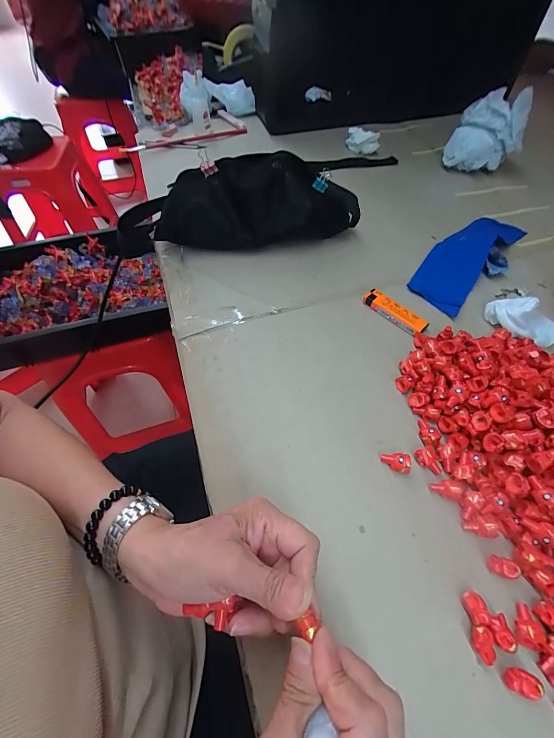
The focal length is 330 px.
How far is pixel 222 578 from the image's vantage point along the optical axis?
194 millimetres

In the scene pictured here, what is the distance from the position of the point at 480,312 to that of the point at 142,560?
1.438 ft

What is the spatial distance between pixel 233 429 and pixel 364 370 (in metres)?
0.155

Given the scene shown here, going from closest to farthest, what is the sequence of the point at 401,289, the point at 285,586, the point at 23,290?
the point at 285,586 → the point at 401,289 → the point at 23,290

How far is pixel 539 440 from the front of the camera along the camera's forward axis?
0.277m

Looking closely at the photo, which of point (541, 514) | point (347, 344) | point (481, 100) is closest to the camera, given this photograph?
point (541, 514)

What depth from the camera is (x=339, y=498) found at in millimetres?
294

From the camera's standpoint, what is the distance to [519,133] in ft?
1.841

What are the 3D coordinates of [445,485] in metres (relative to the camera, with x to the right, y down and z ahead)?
(0.146, 0.102, 0.290)

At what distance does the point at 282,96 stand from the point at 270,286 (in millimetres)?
551

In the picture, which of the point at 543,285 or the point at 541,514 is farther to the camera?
the point at 543,285

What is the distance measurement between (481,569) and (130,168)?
215.7 centimetres

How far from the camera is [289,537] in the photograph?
219mm

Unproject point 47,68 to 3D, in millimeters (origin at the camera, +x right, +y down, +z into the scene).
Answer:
(-907, -1186, 1316)

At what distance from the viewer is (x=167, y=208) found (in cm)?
46.2

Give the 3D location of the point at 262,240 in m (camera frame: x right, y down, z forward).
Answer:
(-0.021, -0.184, 0.478)

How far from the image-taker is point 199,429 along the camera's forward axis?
13.31 inches

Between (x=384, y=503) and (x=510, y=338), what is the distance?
246 millimetres

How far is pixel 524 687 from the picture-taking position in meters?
0.216

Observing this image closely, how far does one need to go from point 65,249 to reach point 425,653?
0.881 meters

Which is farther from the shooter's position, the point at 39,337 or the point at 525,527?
the point at 39,337

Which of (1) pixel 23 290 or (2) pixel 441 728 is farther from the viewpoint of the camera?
(1) pixel 23 290

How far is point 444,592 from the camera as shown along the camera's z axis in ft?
0.829
